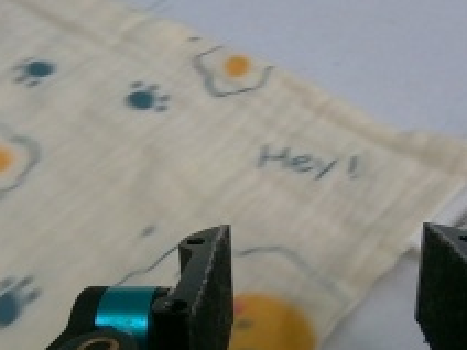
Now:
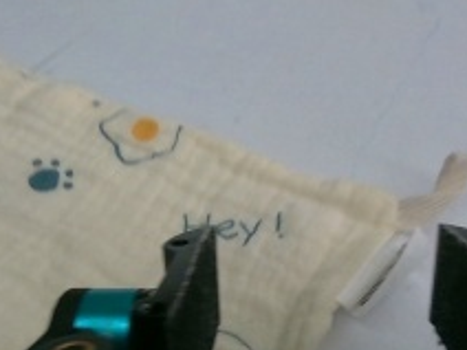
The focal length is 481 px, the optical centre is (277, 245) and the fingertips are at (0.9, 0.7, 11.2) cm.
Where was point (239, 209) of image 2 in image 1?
[316, 147]
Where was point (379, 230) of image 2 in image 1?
[454, 177]
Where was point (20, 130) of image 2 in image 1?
[125, 57]
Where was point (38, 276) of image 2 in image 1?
[128, 181]
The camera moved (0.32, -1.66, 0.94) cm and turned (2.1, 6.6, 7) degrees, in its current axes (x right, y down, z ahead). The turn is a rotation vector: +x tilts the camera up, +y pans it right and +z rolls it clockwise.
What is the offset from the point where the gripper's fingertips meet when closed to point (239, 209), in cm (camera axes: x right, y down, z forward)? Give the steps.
Match in image 1: (316, 147)
Lens distortion: small
Corrected for the turn = (316, 147) rotated by (-2.1, -6.6, -7) degrees = (249, 165)
Parallax in y = 165 − 209 = -44 px
Pixels from centre = 165 − 245 = -80 px
Depth = (focal length × move down − pixels from centre × move ahead) ÷ parallax = (481 × (-1.66) − (-80) × 0.94) ÷ (-44) = (-798.46 − (-75.2)) ÷ (-44) = -723.26 ÷ (-44) = 16.4 cm
Right of the camera = (x − centre x) × depth ÷ focal length = (239 − 277) × 16.4 ÷ 481 = -1.3 cm
Down from the camera = (y − centre y) × depth ÷ focal length = (209 − 245) × 16.4 ÷ 481 = -1.2 cm
Offset = (right, down, depth) − fingertips = (-1.3, -1.2, 16.4) − (0.9, 0.7, 11.2) = (-2.2, -1.9, 5.2) cm
Would closing now pinch that exact spot? no
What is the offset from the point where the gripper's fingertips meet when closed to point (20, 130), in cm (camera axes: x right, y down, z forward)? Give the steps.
Match in image 1: (125, 57)
Lens distortion: small
Corrected for the turn = (125, 57) rotated by (-2.1, -6.6, -7) degrees = (42, 93)
Parallax in y = 93 − 130 = -37 px
Pixels from centre = 93 − 245 = -152 px
Depth = (focal length × move down − pixels from centre × move ahead) ÷ parallax = (481 × (-1.66) − (-152) × 0.94) ÷ (-37) = (-798.46 − (-142.88)) ÷ (-37) = -655.58 ÷ (-37) = 17.7 cm
Right of the camera = (x − centre x) × depth ÷ focal length = (20 − 277) × 17.7 ÷ 481 = -9.5 cm
Down from the camera = (y − centre y) × depth ÷ focal length = (130 − 245) × 17.7 ÷ 481 = -4.2 cm
Offset = (right, down, depth) − fingertips = (-9.5, -4.2, 17.7) − (0.9, 0.7, 11.2) = (-10.4, -4.9, 6.5) cm
Would closing now pinch that exact spot? no
